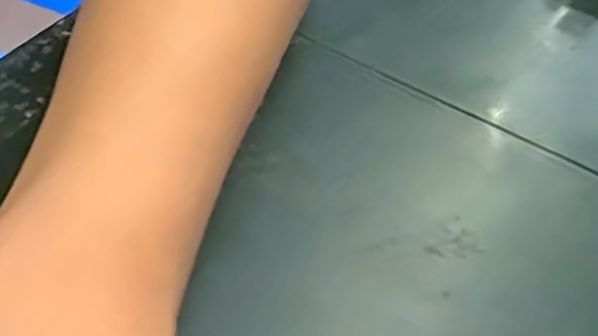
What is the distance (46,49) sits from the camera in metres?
0.220

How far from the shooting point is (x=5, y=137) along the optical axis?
19.3 centimetres

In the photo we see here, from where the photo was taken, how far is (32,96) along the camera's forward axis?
206 mm

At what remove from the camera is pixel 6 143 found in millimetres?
192

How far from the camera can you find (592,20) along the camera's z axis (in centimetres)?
30.3
